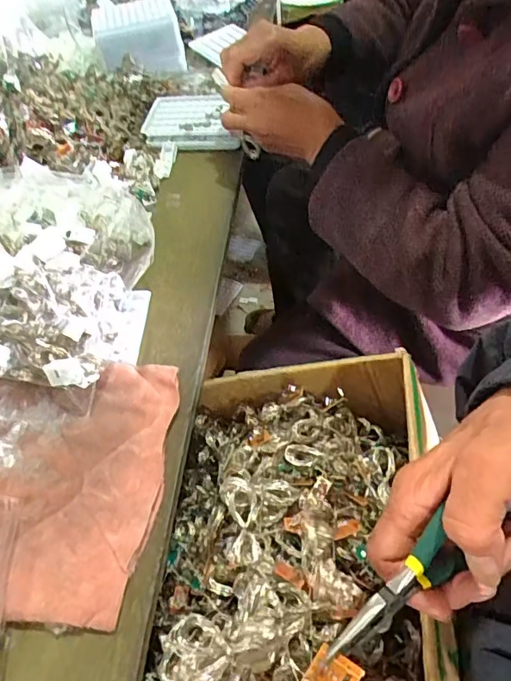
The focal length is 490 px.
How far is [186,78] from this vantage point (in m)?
0.795

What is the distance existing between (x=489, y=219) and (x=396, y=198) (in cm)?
9.2

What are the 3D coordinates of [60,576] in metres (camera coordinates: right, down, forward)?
(-0.135, 0.164, 0.337)

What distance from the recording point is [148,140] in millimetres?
671

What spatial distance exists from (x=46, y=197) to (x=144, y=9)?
0.372 metres

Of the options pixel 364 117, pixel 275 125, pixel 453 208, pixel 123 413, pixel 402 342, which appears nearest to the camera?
pixel 123 413

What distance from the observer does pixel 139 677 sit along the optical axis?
1.023 feet

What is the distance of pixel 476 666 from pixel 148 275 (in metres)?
0.436

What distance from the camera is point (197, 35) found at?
2.683 feet

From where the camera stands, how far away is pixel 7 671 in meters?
0.317

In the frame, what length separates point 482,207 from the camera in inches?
17.50

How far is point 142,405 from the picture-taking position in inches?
16.40

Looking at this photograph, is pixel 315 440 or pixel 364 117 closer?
pixel 315 440

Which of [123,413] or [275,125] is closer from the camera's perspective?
[123,413]

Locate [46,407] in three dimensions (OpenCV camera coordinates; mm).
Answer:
(-183, 59, 427)

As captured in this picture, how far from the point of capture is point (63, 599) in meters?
0.327

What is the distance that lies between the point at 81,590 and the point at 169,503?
82 millimetres

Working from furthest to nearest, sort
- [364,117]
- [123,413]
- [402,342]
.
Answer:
[364,117] > [402,342] > [123,413]

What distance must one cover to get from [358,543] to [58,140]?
1.930ft

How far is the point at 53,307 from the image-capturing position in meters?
0.429

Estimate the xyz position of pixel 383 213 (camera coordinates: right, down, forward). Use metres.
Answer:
(0.129, -0.128, 0.499)

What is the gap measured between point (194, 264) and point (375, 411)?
0.247 m

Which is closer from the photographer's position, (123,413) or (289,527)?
(289,527)
